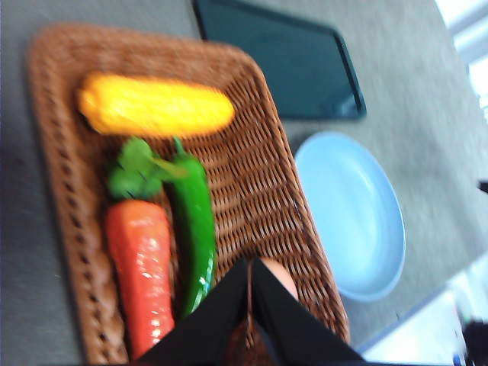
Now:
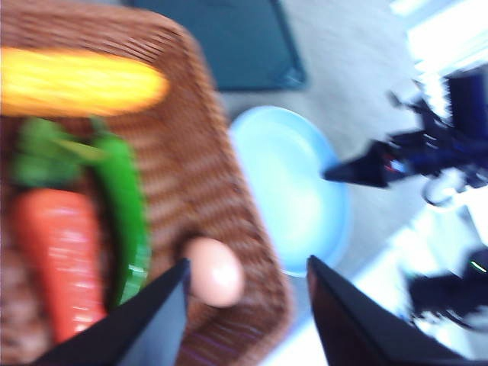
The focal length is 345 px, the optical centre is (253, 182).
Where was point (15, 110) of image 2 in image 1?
[113, 129]
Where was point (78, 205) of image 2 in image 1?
[159, 217]
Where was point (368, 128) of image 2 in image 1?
[428, 162]
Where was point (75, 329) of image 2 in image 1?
[149, 332]
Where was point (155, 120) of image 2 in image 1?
[224, 144]
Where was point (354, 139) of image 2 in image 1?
[413, 172]
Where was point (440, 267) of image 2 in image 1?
out of view
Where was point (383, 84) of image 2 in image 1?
[443, 118]
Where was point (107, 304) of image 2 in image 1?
[175, 313]
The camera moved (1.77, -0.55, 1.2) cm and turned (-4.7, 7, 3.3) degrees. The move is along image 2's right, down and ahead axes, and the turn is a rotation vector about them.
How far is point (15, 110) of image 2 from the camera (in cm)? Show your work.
Same point in image 1: (113, 129)
Lens distortion: small
Corrected for the turn = (113, 129) rotated by (4.7, -7, -3.3) degrees = (54, 105)
Parallax in x = 54 - 15 = 39 px
Pixels from centre = 54 - 253 = -199 px
Depth = (focal length * move right - pixels from centre * move ahead) / parallax = (345 * 1.77 - (-199) * 1.2) / 39 = (610.65 - (-238.8)) / 39 = 849.45 / 39 = 21.8 cm
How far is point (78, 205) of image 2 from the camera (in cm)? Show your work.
Same point in image 1: (159, 217)
Lens distortion: small
Corrected for the turn = (159, 217) rotated by (4.7, -7, -3.3) degrees = (114, 196)
Parallax in x = 114 - 78 = 36 px
Pixels from centre = 114 - 253 = -139 px
Depth = (focal length * move right - pixels from centre * move ahead) / parallax = (345 * 1.77 - (-139) * 1.2) / 36 = (610.65 - (-166.8)) / 36 = 777.45 / 36 = 21.6 cm
